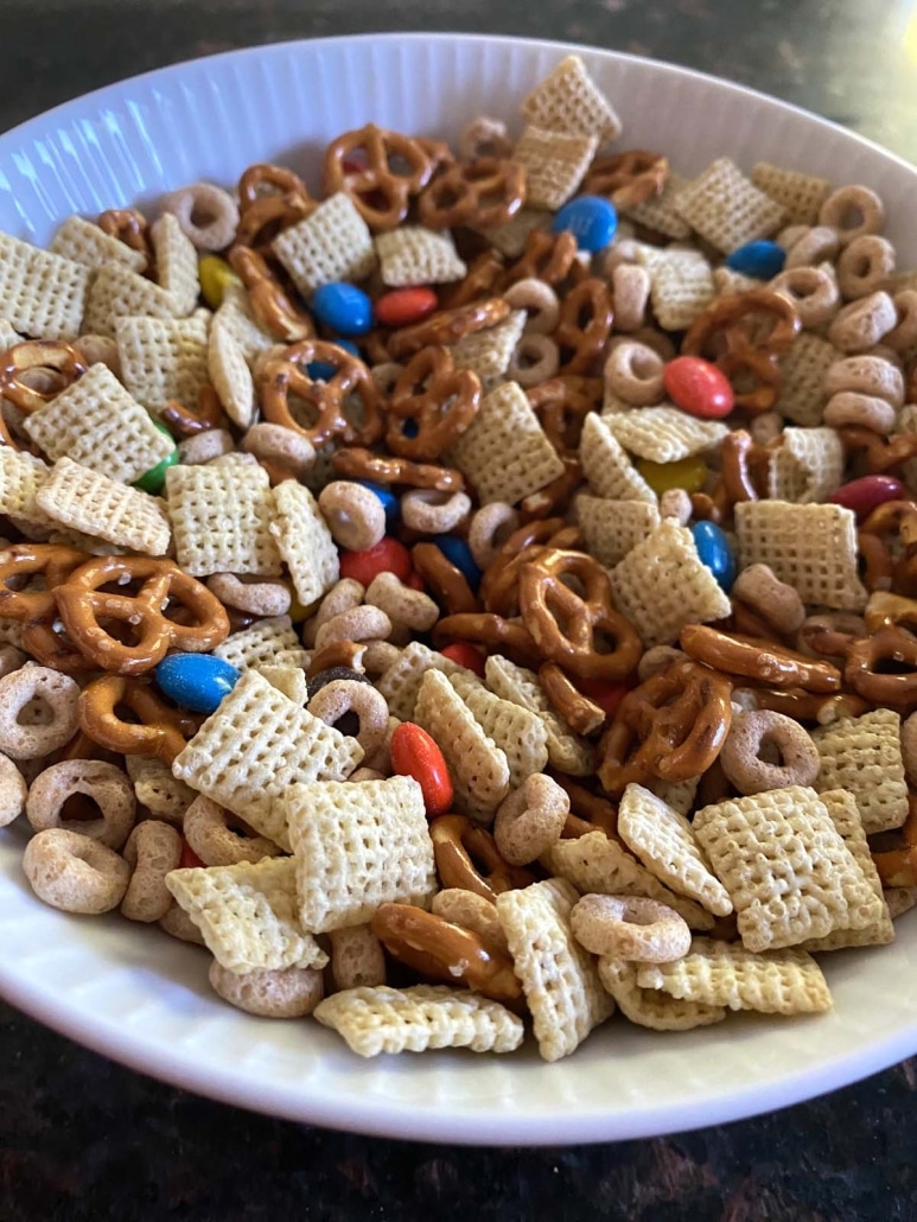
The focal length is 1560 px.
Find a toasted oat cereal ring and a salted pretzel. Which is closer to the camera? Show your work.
Toasted oat cereal ring: at (630, 929), depth ≈ 18.7 cm
Salted pretzel: at (137, 611), depth ≈ 21.4 cm
Depths: 18.7 < 21.4
Answer: toasted oat cereal ring
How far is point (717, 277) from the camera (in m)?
0.272
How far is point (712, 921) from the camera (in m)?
0.199
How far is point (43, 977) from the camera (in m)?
0.179
